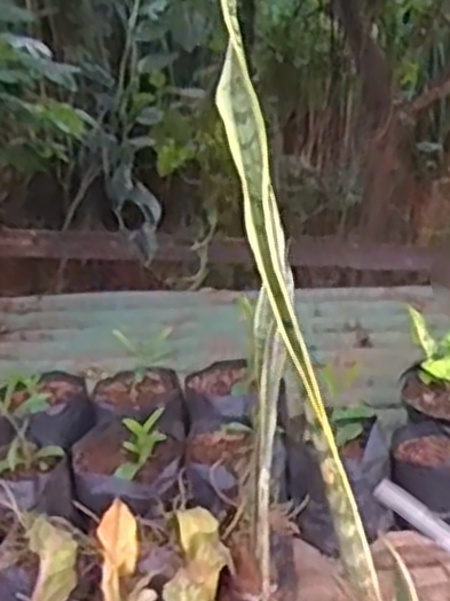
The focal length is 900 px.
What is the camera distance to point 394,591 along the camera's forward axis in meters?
1.177

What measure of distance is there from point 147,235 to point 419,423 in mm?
531

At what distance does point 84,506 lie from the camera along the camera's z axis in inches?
47.59

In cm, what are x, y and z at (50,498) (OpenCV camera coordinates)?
(-22.8, 26.2, 123.8)

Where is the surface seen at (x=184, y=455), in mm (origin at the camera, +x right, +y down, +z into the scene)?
(-52, 210, 1239)

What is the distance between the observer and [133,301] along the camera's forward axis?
75.42 inches

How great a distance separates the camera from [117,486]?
1211mm

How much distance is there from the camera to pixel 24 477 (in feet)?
4.075

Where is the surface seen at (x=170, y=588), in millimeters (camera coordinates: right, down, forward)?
(-57, 306, 978)

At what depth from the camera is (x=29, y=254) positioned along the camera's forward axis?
2.052 m

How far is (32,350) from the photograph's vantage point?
1774mm

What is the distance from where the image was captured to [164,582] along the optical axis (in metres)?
0.984

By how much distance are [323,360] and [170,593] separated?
854 millimetres

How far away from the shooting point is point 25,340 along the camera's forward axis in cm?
181.4
